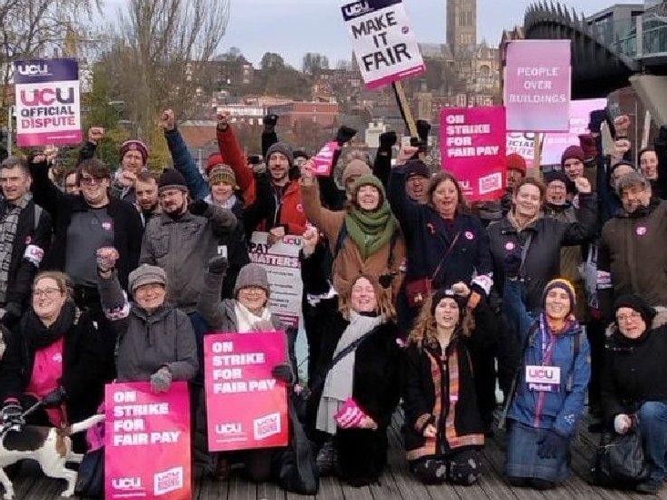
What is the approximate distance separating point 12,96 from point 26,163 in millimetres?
30200

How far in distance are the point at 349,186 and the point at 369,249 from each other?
751mm

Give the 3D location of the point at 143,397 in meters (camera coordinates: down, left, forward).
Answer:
(0.92, 1.18, 6.88)

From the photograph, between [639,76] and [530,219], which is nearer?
[530,219]

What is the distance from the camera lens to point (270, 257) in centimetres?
847

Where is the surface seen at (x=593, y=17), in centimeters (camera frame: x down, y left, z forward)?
(-1192, -1334, 5596)

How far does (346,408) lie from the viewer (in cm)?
726

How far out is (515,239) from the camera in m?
7.98

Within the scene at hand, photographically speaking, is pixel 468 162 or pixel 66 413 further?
pixel 468 162

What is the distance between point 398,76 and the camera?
1032 cm

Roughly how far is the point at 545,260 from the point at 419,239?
992mm

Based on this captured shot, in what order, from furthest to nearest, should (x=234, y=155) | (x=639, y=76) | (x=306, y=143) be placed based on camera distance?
(x=306, y=143) > (x=639, y=76) > (x=234, y=155)

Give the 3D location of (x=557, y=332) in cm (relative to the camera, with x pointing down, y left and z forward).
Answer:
(56, -150, 733)

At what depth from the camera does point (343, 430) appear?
722 cm

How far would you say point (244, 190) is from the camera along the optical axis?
8.92 meters

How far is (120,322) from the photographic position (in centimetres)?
714

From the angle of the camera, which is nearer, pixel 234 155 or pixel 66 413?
pixel 66 413

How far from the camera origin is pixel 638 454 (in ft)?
23.0

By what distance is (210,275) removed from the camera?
7.03 metres

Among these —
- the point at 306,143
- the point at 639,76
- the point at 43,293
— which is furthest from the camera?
the point at 306,143

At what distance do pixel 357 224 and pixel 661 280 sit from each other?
2.19 m

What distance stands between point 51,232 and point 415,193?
2691mm

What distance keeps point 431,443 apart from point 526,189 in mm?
1991
